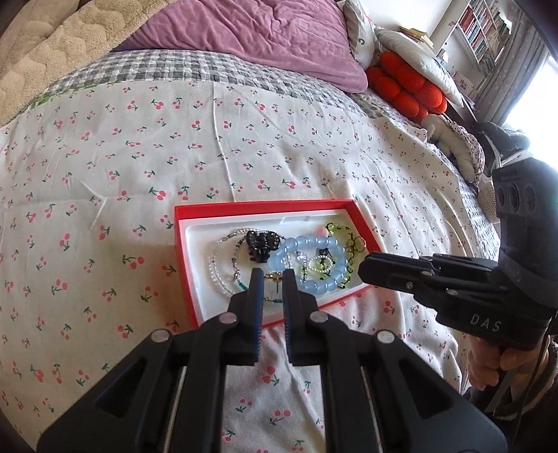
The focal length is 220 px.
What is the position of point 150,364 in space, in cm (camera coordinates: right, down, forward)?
(-4.0, 4.4, 5.1)

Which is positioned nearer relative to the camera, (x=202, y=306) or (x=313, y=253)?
(x=202, y=306)

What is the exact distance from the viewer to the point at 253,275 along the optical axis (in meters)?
0.114

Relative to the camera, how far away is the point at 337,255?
0.642ft

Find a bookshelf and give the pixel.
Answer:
(484, 29)

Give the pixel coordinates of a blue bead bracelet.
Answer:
[309, 253]

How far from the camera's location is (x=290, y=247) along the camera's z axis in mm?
174

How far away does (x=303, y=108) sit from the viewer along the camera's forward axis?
34.9 centimetres

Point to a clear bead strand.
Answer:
[214, 267]

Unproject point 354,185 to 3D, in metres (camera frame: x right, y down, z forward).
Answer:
(0.112, -0.060, 0.308)

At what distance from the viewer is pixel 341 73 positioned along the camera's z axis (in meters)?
0.547

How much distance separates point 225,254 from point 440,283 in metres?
0.144

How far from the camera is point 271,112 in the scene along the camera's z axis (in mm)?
315

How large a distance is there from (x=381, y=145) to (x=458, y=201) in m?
0.259

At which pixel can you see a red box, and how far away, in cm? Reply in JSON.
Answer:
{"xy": [263, 207], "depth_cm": 17.5}

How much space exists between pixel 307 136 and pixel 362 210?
156 millimetres

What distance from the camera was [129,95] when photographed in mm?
202

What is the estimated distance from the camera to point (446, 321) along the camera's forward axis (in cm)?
8.4

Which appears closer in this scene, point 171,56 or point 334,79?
point 171,56

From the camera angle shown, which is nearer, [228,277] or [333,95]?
[228,277]

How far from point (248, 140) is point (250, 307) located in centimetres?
25.1
